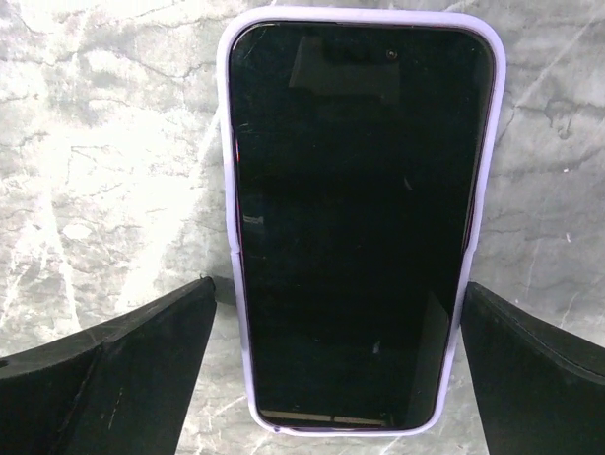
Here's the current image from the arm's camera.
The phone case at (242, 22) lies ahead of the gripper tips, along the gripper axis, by 1.3 inches.
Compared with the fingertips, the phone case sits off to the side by 0.9 inches left.
